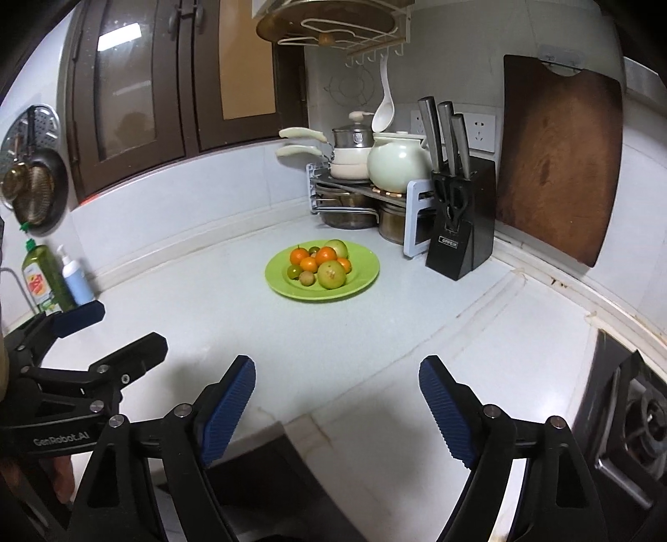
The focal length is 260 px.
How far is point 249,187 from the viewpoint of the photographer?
66.4 cm

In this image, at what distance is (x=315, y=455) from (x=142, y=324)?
1.321 feet

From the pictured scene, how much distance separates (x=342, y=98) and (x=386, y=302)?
0.619 m

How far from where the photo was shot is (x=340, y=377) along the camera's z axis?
0.304 meters

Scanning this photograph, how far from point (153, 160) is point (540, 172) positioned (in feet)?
3.042

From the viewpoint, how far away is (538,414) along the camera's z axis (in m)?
0.216

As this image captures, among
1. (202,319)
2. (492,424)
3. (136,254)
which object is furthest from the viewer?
(136,254)

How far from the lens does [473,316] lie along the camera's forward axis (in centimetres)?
37.8

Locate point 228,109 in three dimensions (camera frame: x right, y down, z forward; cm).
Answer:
(-31.6, -51.4, 57.1)

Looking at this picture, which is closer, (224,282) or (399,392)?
(399,392)

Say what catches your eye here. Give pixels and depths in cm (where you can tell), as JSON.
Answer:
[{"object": "black plastic block", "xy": [463, 246], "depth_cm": 42.8}, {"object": "cutting board", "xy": [555, 159]}, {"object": "green bottle", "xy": [41, 271]}, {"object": "knife handles", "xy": [446, 134], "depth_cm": 31.9}, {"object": "white counter", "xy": [249, 325], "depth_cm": 38.6}, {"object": "pot rack", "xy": [354, 188], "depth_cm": 58.0}]

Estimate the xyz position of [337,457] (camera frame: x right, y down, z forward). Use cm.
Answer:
(0.1, 17.2, 21.7)

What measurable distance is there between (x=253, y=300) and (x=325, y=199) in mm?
321

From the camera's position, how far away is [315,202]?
76.9 cm

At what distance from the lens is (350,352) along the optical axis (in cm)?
33.6

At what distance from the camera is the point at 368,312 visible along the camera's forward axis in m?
0.402

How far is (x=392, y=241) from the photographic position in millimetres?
610

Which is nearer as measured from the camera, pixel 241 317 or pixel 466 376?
pixel 466 376
